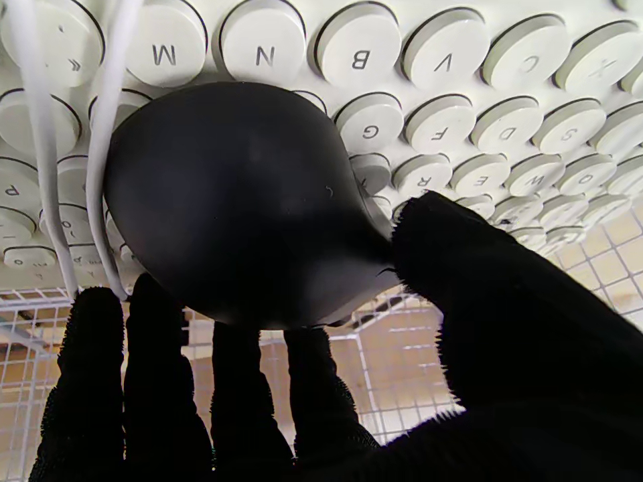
point (447,116) distance to camera (centimetres): 9.3
point (570,197) / point (334,39) distance (centimetres): 11.0
line length point (479,81) to point (642,94) (centimetres): 4.6
camera range to point (642,94) (centimetres): 10.2
range to point (334,39) (centimetres): 7.0
nearer of point (570,197) and point (479,81): point (479,81)
Euclidean distance point (553,106) to point (367,110) (centimetres): 5.0
depth of point (367,110) (centimetres): 8.6
